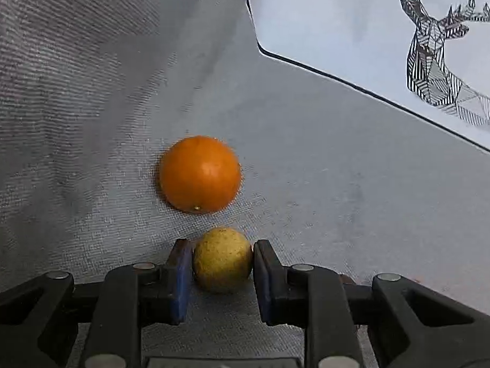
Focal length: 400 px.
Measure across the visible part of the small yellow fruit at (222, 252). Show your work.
Actual size ≈ 2.6 cm
Opposite edges: (222, 227), (222, 293)
Apparent size = 293 - 227 = 66 px
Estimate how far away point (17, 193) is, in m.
0.108
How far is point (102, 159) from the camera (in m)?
0.167
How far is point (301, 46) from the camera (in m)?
0.326
